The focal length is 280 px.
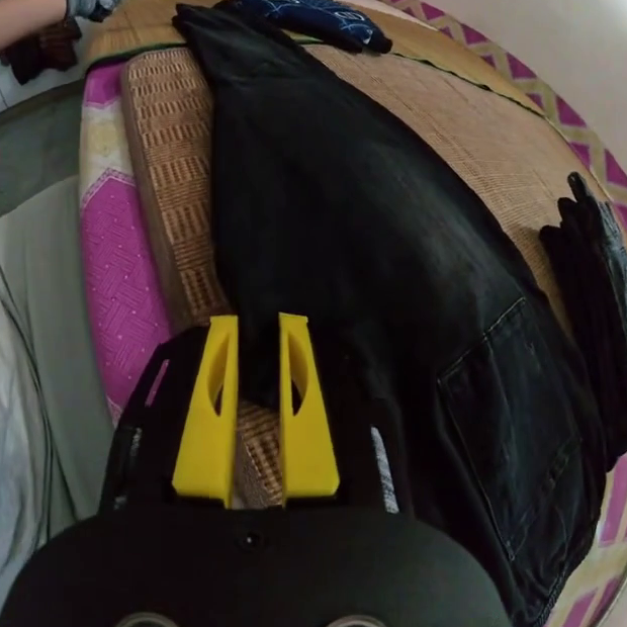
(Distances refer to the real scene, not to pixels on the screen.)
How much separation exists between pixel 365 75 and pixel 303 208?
49.4 cm

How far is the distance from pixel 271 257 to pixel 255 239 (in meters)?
0.023

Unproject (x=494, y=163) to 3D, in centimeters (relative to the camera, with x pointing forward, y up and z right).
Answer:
(49.0, 30.3, 38.5)

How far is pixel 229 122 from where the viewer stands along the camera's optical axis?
0.287 m

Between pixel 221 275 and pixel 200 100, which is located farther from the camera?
pixel 200 100

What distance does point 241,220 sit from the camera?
23.5 cm

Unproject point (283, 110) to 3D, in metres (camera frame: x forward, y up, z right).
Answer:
(0.328, 0.272, -0.030)

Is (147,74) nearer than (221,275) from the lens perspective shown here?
No

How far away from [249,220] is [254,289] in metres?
0.068

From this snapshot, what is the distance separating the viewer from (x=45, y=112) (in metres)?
1.309

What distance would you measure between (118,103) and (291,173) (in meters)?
0.329

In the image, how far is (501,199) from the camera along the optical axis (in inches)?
16.97

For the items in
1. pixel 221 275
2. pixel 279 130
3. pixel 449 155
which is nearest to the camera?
pixel 221 275

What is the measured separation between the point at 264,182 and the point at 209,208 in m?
0.059

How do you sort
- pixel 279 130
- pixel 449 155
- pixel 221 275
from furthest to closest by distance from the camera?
pixel 449 155, pixel 279 130, pixel 221 275

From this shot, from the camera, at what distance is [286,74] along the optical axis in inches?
15.40

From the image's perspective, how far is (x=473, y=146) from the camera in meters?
0.490

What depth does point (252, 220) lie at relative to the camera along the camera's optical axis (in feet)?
0.774

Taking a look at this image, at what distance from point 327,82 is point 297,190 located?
334mm

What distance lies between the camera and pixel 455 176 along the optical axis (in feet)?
1.274

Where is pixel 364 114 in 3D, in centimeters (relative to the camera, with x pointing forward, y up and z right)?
(39.6, 31.4, 9.3)

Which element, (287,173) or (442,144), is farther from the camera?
(442,144)

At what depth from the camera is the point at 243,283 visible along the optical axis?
0.694 feet
